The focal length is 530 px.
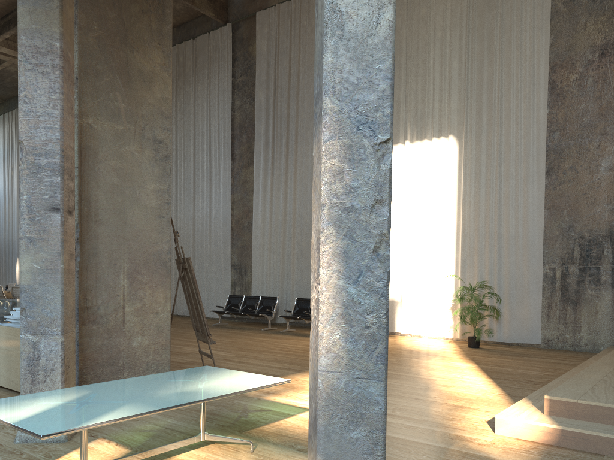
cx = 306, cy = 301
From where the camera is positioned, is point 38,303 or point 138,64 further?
point 138,64

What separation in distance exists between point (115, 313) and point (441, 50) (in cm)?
955

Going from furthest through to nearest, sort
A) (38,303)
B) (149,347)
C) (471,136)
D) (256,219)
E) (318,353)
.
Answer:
(256,219), (471,136), (149,347), (38,303), (318,353)

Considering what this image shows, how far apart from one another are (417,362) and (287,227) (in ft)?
22.8

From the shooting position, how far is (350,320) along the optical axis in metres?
2.39

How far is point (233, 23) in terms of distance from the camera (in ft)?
50.2

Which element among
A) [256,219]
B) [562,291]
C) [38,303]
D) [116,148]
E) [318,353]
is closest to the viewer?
[318,353]

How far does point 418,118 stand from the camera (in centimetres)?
1177

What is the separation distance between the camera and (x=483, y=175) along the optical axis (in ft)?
35.9

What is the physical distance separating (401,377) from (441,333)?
4.83 metres

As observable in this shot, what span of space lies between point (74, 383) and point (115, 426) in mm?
518

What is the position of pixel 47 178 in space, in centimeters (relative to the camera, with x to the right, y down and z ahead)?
(-200, -94, 405)

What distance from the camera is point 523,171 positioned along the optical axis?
10452 mm

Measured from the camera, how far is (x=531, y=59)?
10283 millimetres

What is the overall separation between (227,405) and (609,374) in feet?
13.4

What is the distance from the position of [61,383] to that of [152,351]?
1588mm

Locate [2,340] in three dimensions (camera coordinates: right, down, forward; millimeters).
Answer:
(-3427, 443, 5934)

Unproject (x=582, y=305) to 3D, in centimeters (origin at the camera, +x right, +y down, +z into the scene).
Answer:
(523, 8, 1001)

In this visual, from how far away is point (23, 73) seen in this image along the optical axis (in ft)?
13.1

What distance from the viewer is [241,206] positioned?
1541 centimetres

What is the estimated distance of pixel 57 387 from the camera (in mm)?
4127

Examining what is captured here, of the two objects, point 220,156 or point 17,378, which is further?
point 220,156
